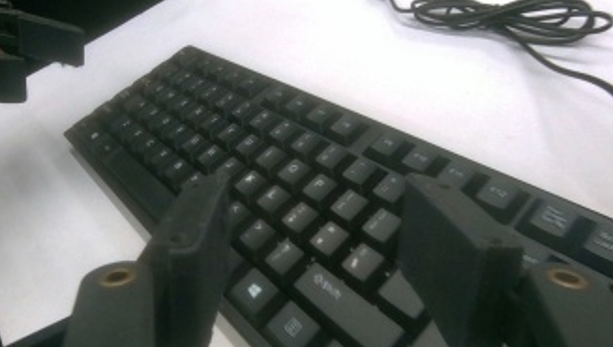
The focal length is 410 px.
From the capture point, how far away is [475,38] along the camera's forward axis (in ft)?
0.976

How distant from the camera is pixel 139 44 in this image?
0.419 meters

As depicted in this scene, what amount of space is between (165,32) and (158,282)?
421mm

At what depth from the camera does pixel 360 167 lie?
202mm

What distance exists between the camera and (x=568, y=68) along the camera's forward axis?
10.04 inches

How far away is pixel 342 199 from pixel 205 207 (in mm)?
128

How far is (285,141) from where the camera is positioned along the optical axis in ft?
0.756

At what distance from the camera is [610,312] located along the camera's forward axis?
0.061 meters

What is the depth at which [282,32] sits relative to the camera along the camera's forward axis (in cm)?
36.7

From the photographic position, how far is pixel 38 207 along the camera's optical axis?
271mm

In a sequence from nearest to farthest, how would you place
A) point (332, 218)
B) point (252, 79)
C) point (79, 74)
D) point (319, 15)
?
1. point (332, 218)
2. point (252, 79)
3. point (319, 15)
4. point (79, 74)

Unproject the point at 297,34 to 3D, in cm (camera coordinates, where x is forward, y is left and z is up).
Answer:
(35.9, 0.9, 12.2)

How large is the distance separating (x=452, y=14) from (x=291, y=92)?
142 millimetres

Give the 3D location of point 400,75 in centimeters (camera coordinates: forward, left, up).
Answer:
(28.6, -6.4, 6.7)

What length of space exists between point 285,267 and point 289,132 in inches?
3.40

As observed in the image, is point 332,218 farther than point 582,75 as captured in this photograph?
No

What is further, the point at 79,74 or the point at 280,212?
the point at 79,74

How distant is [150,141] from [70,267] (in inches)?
3.54

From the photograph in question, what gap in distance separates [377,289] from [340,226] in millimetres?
36

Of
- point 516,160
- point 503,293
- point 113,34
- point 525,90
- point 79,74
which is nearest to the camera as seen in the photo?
point 503,293

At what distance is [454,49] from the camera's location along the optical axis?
294mm

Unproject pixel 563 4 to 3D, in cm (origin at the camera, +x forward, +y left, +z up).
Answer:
(26.9, -16.2, 10.7)
